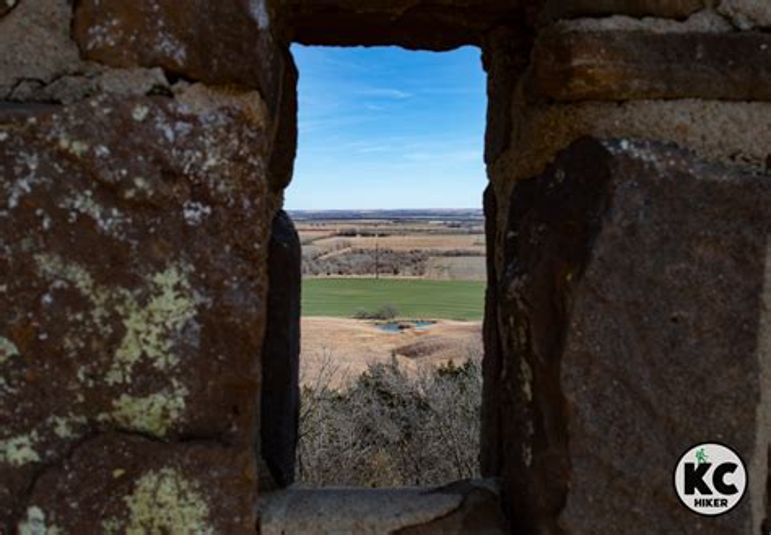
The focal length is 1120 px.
| longest side of the rough stone block @ x=280, y=355 | 0.36 m |
| lens-to-rough stone block @ x=280, y=355 distance | 1.48 m |
